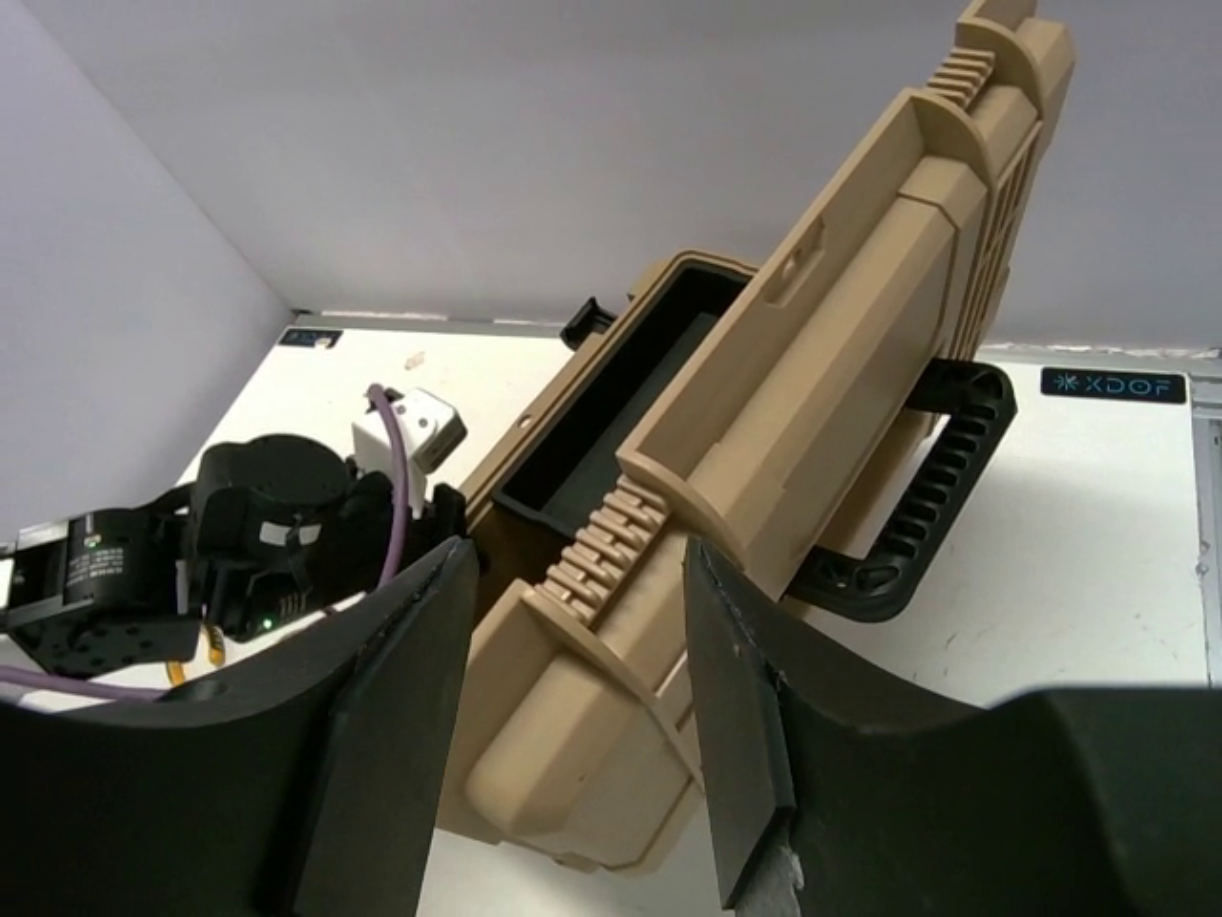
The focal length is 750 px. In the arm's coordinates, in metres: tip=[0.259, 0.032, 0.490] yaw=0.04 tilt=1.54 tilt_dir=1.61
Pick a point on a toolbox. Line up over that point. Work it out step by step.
Toolbox: pixel (631, 707)
Going straight down, the gripper lands at: (799, 898)
Gap right in the picture ~ -0.018 m
Gap up in the picture ~ 0.007 m
Picture right, in the arm's axes = (cos(yaw), sin(yaw)) = (cos(0.04), sin(0.04)) = (0.999, 0.040)
Picture up, in the arm's axes = (-sin(yaw), cos(yaw)) = (-0.040, 0.999)
Move = gap right * picture right + gap up * picture up = -0.018 * (0.999, 0.040) + 0.007 * (-0.040, 0.999) = (-0.018, 0.006) m
Target = tip + move = (0.259, 0.032) + (-0.018, 0.006) = (0.241, 0.038) m
Distance to move = sqrt((-0.018)**2 + 0.006**2) = 0.019 m
Lined up already (within 0.02 m)? 0.019 < 0.02, so yes
